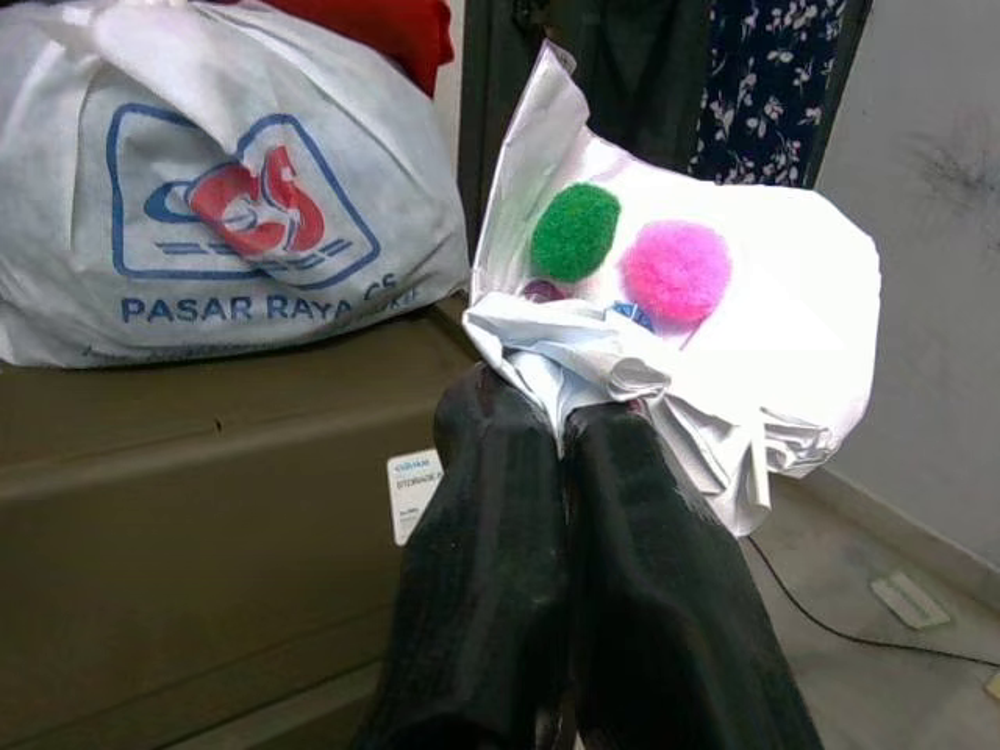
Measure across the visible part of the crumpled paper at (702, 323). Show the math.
Physical size ≈ 7.7 cm
Edges: (489, 203), (863, 413)
Size in pixels = √((863 − 489)² + (413 − 203)²) = 429 px
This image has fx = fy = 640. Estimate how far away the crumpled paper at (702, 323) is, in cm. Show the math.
Distance from the camera = focal length × physical size / size in pixels = 640 × 7.7 / 429 = 11.5 cm
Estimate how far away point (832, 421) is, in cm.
10.9
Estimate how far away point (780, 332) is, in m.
0.119
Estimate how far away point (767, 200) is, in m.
0.136
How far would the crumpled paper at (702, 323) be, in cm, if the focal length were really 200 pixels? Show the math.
Distance from the camera = focal length × physical size / size in pixels = 200 × 7.7 / 429 = 3.6 cm
